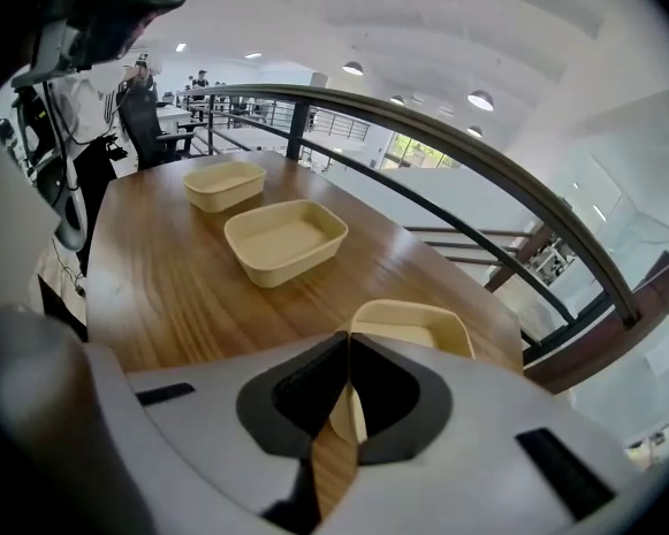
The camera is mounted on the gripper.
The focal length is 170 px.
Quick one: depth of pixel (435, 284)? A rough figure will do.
0.32 m.
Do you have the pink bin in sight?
No.
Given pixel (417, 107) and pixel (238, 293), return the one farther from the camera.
Pixel (417, 107).
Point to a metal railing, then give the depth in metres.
(462, 147), 0.33 m
